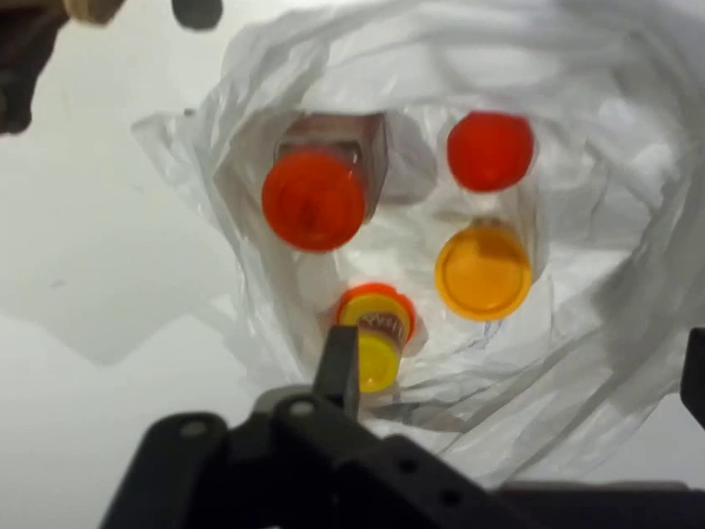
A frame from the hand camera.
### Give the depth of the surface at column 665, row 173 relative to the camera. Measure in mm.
323 mm.

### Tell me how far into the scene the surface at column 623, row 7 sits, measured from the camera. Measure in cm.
22.8 cm.

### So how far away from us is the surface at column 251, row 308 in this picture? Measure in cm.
33.7 cm.

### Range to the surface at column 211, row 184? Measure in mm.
298 mm.

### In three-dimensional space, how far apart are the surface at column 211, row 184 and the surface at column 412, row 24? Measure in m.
0.119 m.

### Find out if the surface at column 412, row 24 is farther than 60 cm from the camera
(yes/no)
No.

